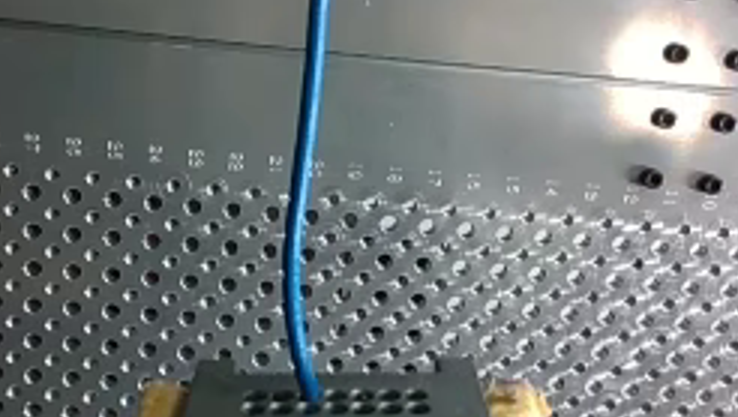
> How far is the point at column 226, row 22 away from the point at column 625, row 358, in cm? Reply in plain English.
A straight line from the point at column 226, row 22 to the point at column 625, row 358 would be 26.9 centimetres long.
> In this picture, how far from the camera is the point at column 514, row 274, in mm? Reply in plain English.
From the lens, the point at column 514, row 274 is about 470 millimetres away.
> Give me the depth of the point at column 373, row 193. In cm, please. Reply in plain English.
The distance from the camera to the point at column 373, row 193 is 45.6 centimetres.
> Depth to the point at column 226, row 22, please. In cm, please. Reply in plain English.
The point at column 226, row 22 sits 43.3 centimetres from the camera.
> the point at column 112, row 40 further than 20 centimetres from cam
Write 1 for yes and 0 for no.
1
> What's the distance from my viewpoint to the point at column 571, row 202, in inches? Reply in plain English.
Looking through the camera, the point at column 571, row 202 is about 18.2 inches away.
